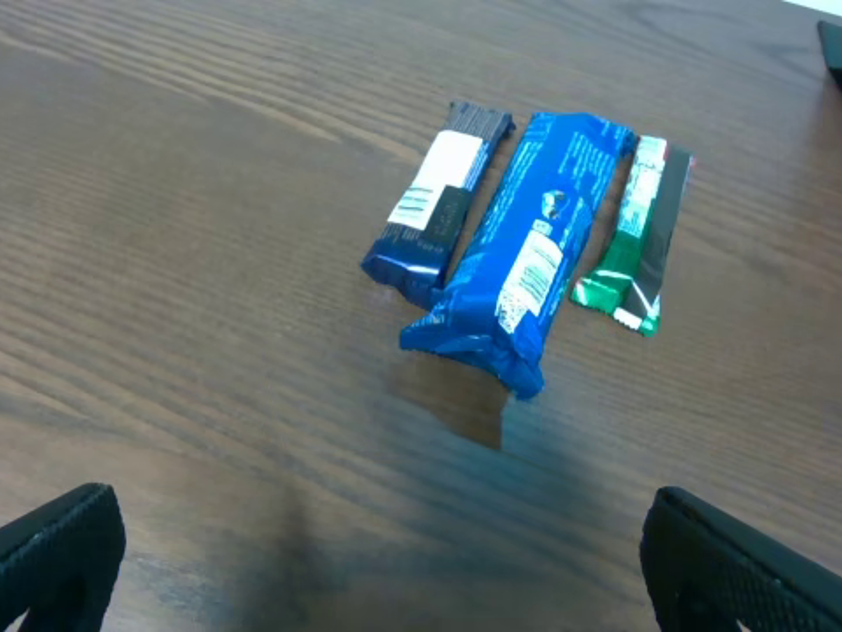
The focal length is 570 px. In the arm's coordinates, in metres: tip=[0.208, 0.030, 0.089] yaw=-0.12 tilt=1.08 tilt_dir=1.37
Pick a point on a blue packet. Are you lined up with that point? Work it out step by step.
Blue packet: pixel (485, 325)
Going straight down, the gripper lands at: (327, 613)
Offset right in the image ≈ 0.049 m
Offset up in the image ≈ 0.089 m
Image right, in the arm's axes = (cos(yaw), sin(yaw)) = (cos(-0.12), sin(-0.12)) = (0.993, -0.120)
Image up, in the arm's axes = (-sin(yaw), cos(yaw)) = (0.120, 0.993)
Move = offset right × image right + offset up × image up = 0.049 × (0.993, -0.120) + 0.089 × (0.120, 0.993) = (0.059, 0.082) m
Goal = tip + move = (0.208, 0.030) + (0.059, 0.082) = (0.267, 0.112) m
Distance to move = √(0.059² + 0.082²) = 0.101 m
Lined up (within 0.02 m)? 0.101 ≥ 0.02, so no
